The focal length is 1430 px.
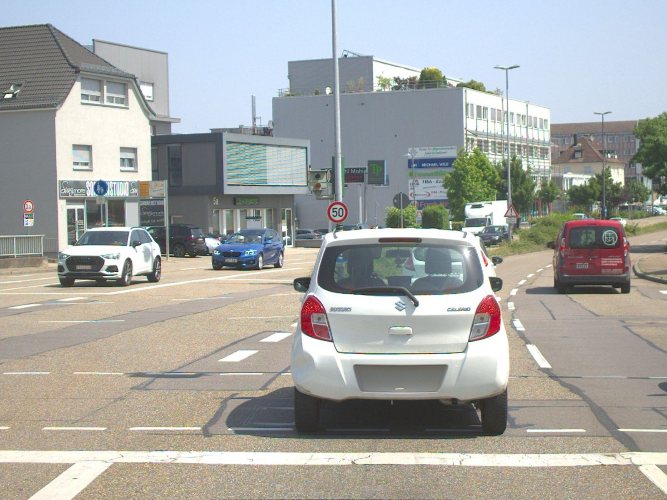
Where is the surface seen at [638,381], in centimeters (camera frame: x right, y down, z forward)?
(315, 135, 1478)

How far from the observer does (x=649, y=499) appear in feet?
26.6

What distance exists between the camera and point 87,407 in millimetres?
12348

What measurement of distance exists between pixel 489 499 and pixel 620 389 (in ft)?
19.9

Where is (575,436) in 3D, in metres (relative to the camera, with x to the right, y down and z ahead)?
(1.81, 1.39, 10.70)

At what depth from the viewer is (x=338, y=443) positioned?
1024 centimetres

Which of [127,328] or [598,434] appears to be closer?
[598,434]

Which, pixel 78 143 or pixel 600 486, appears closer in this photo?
pixel 600 486

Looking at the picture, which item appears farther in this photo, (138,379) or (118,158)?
(118,158)

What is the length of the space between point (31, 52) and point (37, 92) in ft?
13.3

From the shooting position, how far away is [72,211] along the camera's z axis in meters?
71.9

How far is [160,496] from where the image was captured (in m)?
8.26

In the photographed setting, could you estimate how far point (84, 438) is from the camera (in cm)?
1054

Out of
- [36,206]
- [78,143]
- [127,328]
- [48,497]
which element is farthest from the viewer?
[78,143]

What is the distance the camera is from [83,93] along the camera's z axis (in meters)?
73.0

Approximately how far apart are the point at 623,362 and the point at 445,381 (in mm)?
7169

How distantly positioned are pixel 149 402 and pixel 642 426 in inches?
169

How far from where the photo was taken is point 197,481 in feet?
28.8

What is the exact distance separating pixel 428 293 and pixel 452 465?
153cm

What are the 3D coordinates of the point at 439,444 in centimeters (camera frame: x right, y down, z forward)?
(76, 139, 1029)

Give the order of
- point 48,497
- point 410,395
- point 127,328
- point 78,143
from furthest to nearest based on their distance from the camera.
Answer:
point 78,143
point 127,328
point 410,395
point 48,497

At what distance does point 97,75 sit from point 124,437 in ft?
215

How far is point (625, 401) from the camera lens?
13041 mm
